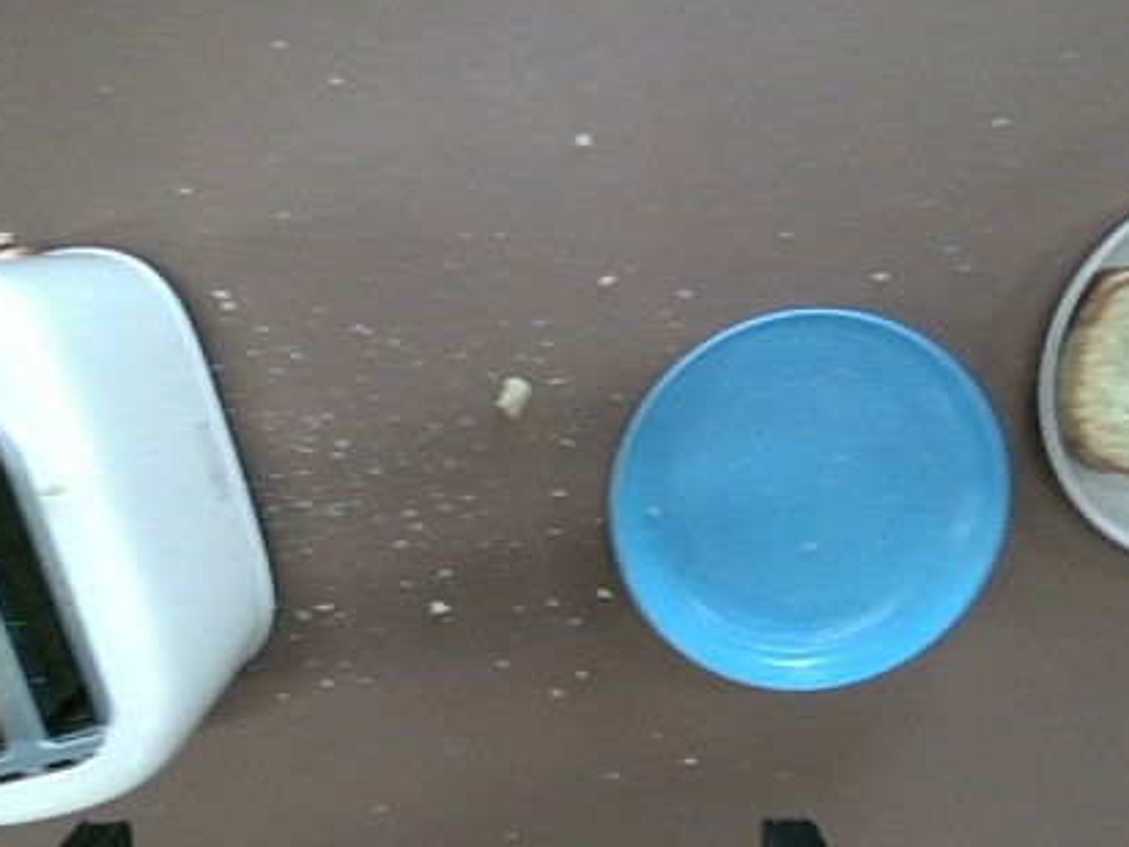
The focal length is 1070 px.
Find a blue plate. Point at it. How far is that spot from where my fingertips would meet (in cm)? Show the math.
Where the fingertips would meet: at (452, 844), depth ≈ 16.4 cm
Blue plate: at (812, 478), depth ≈ 54.9 cm
Forward = object depth - fingertip depth = 54.9 - 16.4 = 38.5 cm
Right of the fingertips ≈ 16.2 cm
Down from the fingertips ≈ -4.4 cm
Distance = √(forward² + right² + down²) = √(38.5² + 16.2² + (-4.4)²) = 42.0 cm
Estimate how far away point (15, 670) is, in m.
0.417
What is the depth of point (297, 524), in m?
0.565
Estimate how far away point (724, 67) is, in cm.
51.5
